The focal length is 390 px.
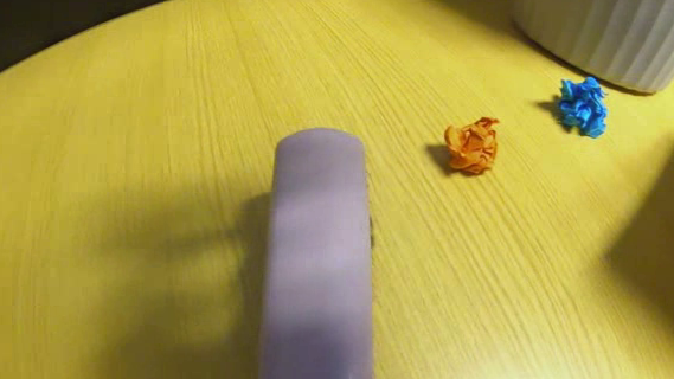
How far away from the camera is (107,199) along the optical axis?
7.57 inches

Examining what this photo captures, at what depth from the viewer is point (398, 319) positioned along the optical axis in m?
0.148

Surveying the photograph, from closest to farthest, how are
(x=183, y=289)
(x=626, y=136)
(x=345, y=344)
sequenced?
(x=345, y=344)
(x=183, y=289)
(x=626, y=136)

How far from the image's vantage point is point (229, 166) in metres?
0.200

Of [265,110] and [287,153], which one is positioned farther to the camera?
[265,110]

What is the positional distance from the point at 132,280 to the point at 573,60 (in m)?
0.363

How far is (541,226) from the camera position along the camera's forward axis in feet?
0.570

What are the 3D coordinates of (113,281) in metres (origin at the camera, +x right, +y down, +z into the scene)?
(-0.113, 0.049, 0.161)

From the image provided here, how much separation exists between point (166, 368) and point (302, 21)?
1.010ft

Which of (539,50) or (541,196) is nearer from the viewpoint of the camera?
(541,196)

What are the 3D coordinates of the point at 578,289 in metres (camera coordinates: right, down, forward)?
(0.119, 0.050, 0.152)

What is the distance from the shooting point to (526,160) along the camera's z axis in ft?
0.656

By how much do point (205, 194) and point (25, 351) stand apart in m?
0.146

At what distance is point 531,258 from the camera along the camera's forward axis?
163 millimetres

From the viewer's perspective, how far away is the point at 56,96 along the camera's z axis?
0.894 feet

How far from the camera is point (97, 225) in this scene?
0.182 metres

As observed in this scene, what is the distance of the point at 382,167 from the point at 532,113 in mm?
120

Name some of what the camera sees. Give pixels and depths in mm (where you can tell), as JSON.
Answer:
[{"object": "broom", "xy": [315, 287]}, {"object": "yellow tabletop", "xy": [126, 204], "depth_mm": 190}]
